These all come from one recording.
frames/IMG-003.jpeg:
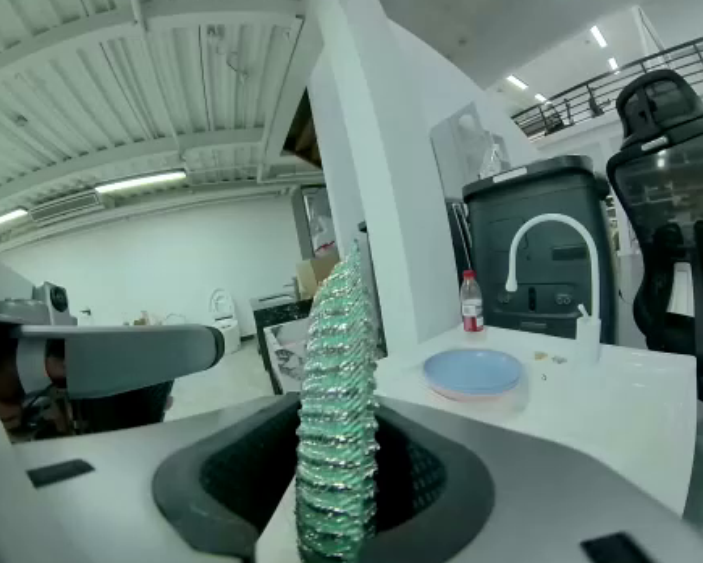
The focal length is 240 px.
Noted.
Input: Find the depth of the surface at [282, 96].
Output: Approximately 179.9 cm.
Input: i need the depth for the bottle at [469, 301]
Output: Approximately 73.2 cm.
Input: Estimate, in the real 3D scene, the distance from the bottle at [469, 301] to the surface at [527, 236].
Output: Approximately 36.8 cm.
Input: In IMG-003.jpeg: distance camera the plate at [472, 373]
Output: Approximately 60.8 cm.
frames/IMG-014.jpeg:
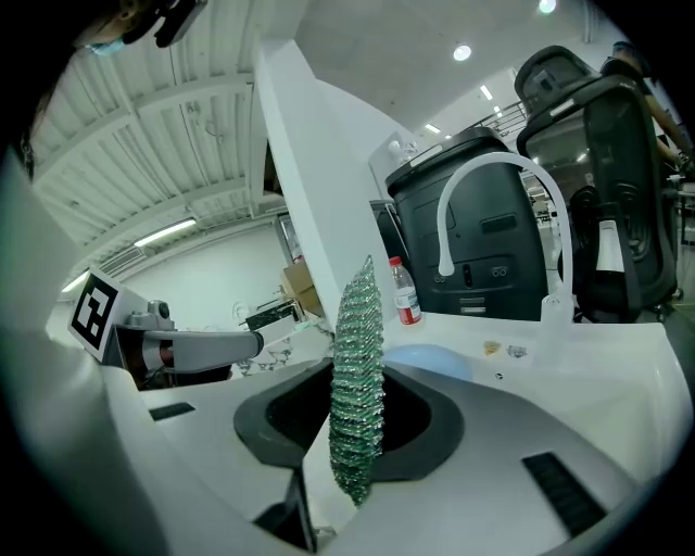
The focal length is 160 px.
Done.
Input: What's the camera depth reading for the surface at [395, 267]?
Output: Approximately 43.1 cm.
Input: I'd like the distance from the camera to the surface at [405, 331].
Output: Approximately 47.0 cm.
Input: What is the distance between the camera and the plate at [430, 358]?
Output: Approximately 33.8 cm.
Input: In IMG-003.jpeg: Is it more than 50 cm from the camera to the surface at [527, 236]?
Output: Yes.
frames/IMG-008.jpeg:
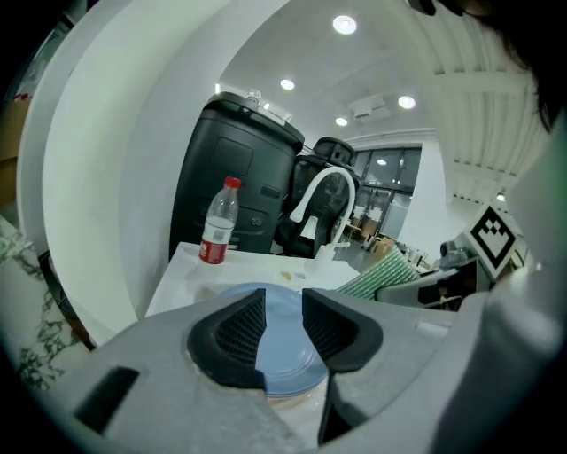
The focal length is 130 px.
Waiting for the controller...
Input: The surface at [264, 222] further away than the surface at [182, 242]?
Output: Yes.
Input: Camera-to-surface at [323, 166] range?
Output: Approximately 79.3 cm.
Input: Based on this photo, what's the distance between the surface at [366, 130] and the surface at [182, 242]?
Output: Approximately 684.9 cm.
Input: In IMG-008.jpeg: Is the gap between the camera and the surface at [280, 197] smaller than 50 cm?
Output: No.
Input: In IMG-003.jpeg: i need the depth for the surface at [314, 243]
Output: Approximately 260.5 cm.
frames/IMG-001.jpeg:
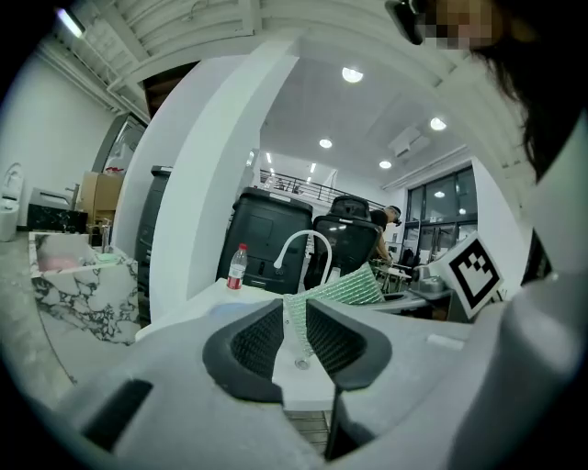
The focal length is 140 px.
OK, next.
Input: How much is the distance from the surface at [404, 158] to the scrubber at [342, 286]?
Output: Approximately 677.7 cm.
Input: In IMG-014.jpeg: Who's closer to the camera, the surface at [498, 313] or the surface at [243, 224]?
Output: The surface at [498, 313].
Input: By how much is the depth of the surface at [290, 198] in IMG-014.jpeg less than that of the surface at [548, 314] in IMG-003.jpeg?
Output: 17.7 cm.
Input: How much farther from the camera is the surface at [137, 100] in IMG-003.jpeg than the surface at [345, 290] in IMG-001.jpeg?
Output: 124.2 cm.
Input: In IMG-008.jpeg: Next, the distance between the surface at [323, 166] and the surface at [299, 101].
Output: Approximately 588.3 cm.
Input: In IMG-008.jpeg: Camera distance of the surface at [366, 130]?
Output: Approximately 440.6 cm.
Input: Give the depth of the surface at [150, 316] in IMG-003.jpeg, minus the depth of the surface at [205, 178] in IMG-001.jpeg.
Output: 278.9 cm.
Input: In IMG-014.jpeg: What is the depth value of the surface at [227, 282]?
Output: Approximately 315.3 cm.
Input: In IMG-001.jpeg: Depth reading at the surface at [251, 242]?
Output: Approximately 84.8 cm.
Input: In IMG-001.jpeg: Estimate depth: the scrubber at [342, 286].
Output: Approximately 16.8 cm.
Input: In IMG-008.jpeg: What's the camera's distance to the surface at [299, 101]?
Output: Approximately 432.8 cm.
